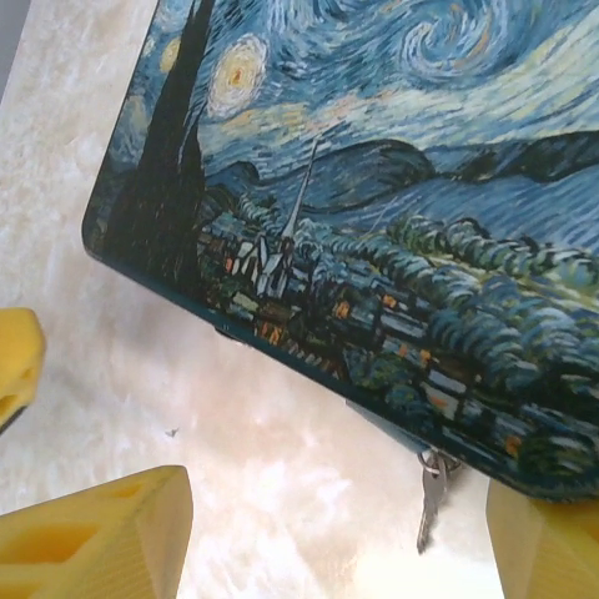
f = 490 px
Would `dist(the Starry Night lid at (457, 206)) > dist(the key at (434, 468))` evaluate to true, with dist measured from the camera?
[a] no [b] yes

[a]

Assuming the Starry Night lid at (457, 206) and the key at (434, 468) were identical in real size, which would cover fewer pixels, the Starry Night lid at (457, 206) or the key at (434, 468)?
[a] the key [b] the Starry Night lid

[a]

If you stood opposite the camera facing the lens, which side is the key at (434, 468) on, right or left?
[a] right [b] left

[b]

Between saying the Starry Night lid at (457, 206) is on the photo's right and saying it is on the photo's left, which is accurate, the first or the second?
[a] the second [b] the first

[b]

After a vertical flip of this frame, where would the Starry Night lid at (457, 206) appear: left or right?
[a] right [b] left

[a]

